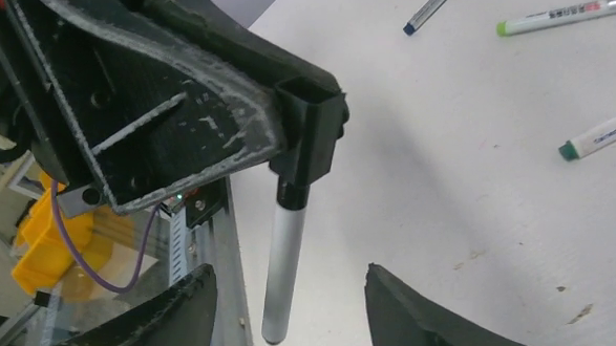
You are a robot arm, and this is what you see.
Measure how far the pen @ [427, 11] is from the gripper's fingertips. I need it in cm. Round it. Answer in JSON. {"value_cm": 35}
